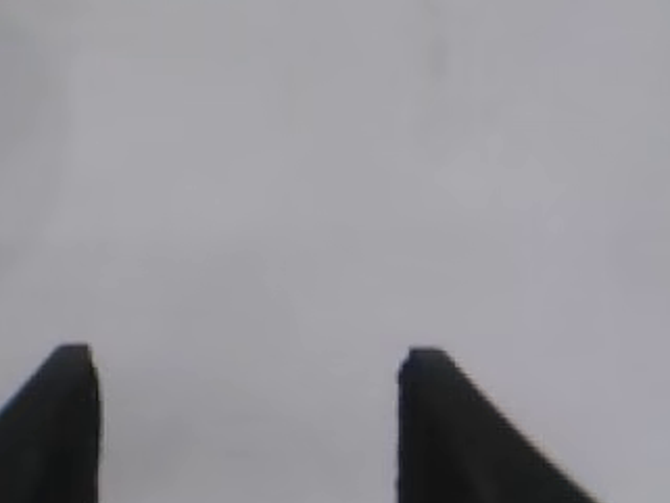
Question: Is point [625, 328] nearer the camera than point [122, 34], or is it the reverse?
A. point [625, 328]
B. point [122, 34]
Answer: A. point [625, 328]

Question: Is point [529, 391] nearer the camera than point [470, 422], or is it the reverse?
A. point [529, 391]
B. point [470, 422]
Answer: B. point [470, 422]

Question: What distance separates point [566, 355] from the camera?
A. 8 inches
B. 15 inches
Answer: B. 15 inches

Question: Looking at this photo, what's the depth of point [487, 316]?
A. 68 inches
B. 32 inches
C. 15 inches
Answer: C. 15 inches

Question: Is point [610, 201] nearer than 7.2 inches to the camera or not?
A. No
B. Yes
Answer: A. No

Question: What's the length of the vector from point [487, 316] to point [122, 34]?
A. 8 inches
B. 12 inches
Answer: A. 8 inches

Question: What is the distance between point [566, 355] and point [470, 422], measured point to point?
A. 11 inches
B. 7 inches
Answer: A. 11 inches

